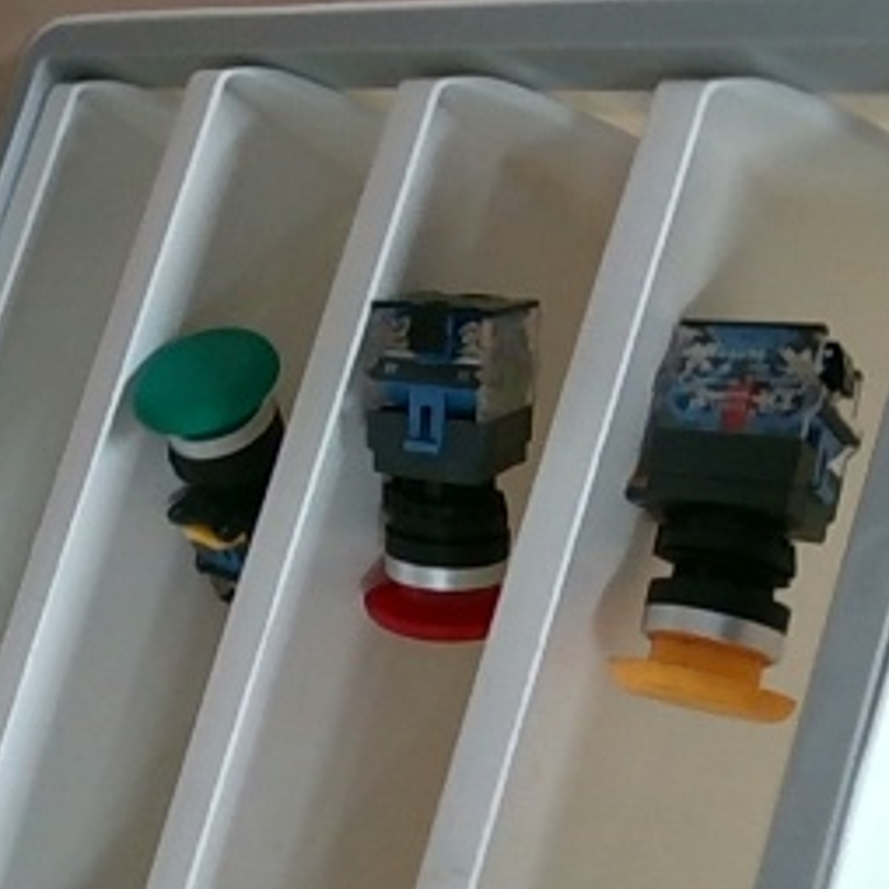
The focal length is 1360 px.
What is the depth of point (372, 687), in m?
0.322
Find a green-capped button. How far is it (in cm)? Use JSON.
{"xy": [208, 379], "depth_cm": 33.9}
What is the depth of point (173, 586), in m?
0.367
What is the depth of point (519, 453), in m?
0.312
